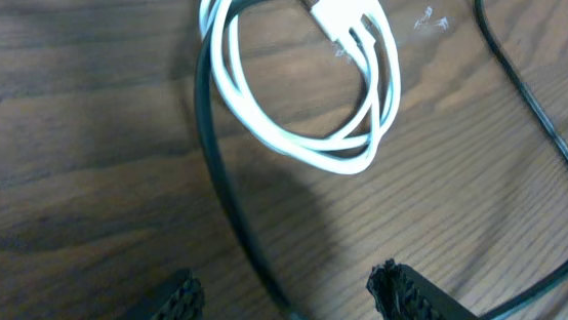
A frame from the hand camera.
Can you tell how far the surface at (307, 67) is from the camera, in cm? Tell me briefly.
Estimated at 14.2 cm.
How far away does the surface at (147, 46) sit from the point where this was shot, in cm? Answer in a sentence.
I'd estimate 11.7 cm.
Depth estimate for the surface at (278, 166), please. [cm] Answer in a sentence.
It's 12.3 cm away.
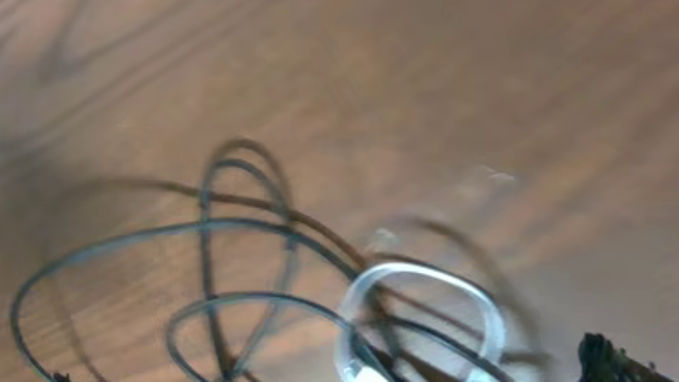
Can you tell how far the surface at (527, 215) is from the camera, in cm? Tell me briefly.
Estimated at 28.7 cm.
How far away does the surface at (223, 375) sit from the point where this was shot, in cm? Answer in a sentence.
I'd estimate 34.4 cm.
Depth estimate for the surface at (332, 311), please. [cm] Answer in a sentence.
It's 32.0 cm away.
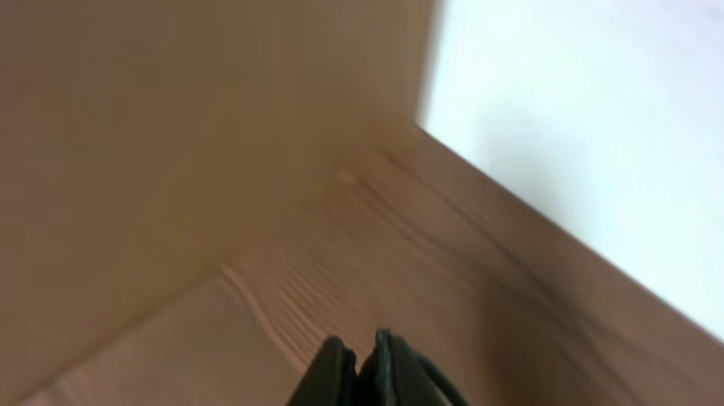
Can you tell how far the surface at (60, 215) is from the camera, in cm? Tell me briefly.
Estimated at 32.8 cm.
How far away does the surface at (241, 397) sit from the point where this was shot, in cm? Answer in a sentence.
I'd estimate 40.9 cm.
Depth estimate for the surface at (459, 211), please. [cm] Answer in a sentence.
It's 55.2 cm away.
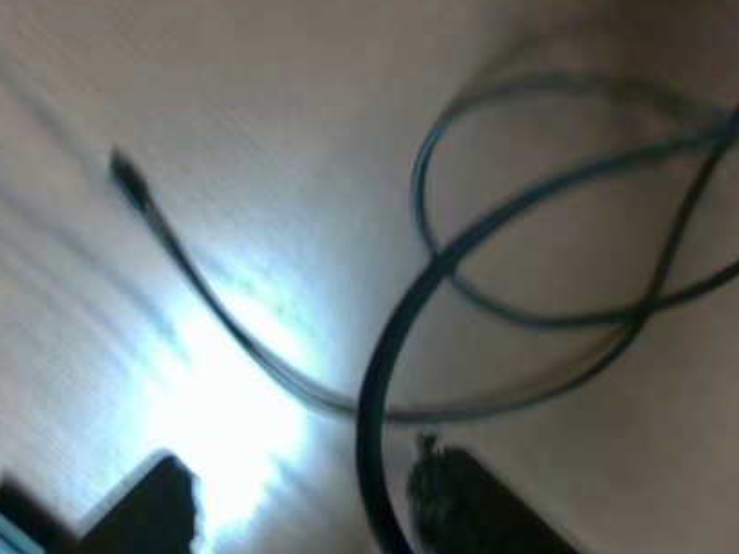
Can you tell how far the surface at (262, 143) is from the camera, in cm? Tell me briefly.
Estimated at 29.7 cm.
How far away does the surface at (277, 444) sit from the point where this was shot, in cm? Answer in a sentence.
I'd estimate 33.1 cm.
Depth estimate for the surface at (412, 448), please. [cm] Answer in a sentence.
It's 32.9 cm away.
